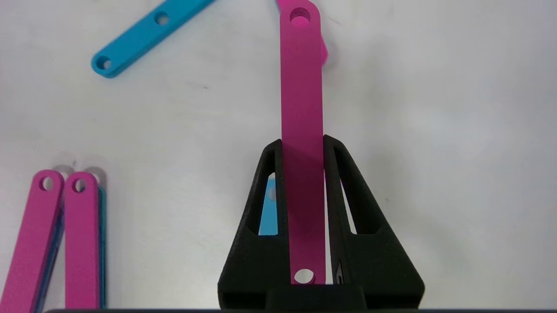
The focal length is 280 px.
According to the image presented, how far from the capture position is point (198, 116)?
0.197m

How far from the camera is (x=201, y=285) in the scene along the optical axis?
18.6 centimetres

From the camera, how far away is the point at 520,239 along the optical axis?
0.185 metres

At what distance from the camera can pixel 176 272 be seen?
187mm

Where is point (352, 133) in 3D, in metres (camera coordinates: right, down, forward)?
(0.049, -0.018, 0.194)

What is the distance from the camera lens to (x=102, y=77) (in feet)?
0.657

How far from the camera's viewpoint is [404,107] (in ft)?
0.640

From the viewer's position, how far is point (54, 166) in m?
0.195

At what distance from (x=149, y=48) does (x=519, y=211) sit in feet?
0.907

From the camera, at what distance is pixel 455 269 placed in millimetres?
184

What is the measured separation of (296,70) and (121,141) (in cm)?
13.9

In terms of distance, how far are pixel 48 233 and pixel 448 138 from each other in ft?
0.889

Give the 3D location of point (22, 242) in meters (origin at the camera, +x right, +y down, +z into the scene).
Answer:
(-0.164, 0.052, 0.179)

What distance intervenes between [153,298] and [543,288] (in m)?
0.254

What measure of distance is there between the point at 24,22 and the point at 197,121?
148mm

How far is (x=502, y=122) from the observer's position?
193mm

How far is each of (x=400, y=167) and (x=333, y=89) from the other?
0.229 ft

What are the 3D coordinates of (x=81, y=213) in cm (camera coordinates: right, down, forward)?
(-12.7, 3.4, 18.0)
